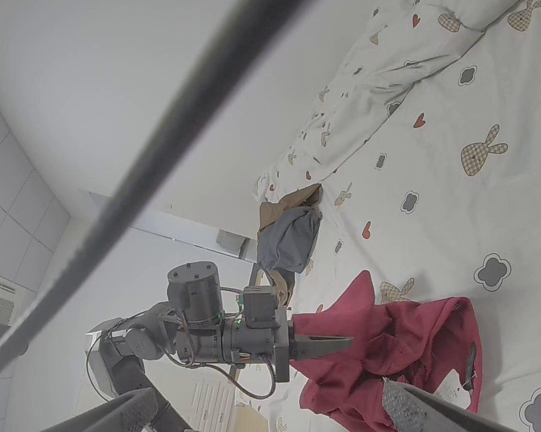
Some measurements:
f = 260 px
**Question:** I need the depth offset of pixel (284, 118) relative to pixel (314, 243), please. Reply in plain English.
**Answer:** 53.3cm farther.

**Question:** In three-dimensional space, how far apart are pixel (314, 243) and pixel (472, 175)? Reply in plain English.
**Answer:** It comes to 59.7cm.

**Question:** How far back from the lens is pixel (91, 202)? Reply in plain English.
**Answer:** Depth: 278.0cm.

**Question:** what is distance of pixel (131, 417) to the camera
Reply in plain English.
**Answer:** Roughly 6.2cm from the viewpoint.

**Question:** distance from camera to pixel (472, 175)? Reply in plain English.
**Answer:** 32.6cm from the camera.

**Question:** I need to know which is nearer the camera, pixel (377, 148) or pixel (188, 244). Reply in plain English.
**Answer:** pixel (377, 148)

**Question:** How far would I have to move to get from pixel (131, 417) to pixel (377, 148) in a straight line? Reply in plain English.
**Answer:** roughly 73.3cm

